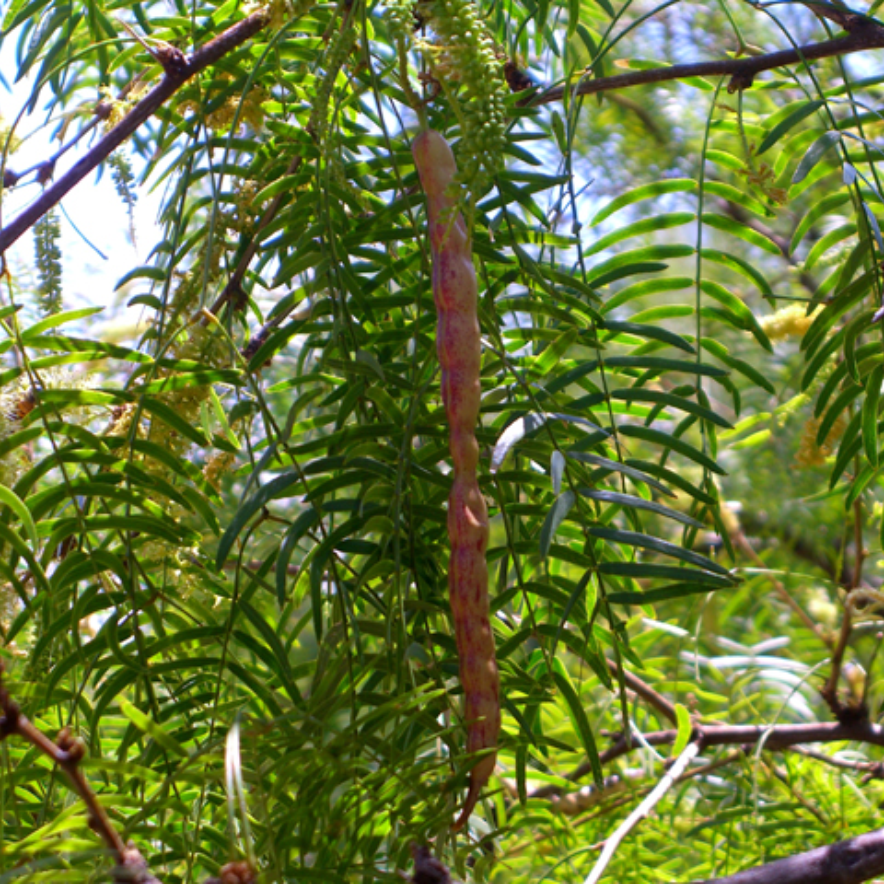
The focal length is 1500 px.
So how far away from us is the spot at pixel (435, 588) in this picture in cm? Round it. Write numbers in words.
forty-one centimetres
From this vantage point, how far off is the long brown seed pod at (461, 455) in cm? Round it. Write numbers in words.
thirty-six centimetres
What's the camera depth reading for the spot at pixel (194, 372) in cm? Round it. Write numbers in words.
forty-two centimetres
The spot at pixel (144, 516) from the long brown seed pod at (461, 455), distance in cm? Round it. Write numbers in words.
ten centimetres
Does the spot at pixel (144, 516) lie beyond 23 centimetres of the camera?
yes
